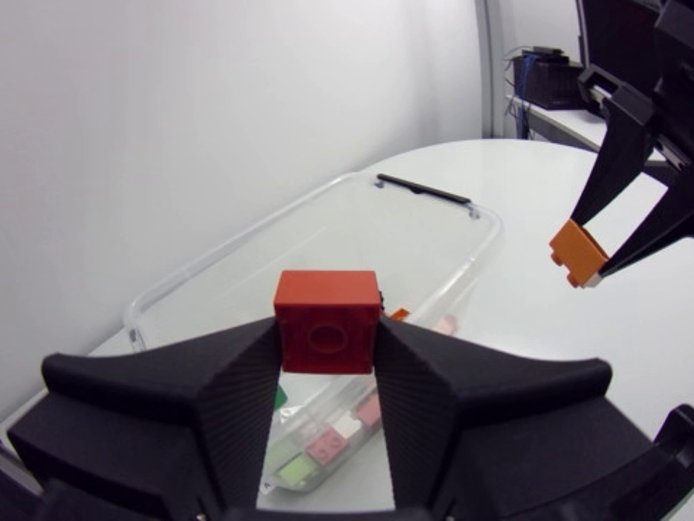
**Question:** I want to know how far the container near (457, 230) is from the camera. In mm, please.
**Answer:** 278 mm

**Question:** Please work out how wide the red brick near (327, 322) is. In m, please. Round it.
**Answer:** 0.03 m

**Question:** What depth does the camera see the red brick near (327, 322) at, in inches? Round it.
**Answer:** 4 in

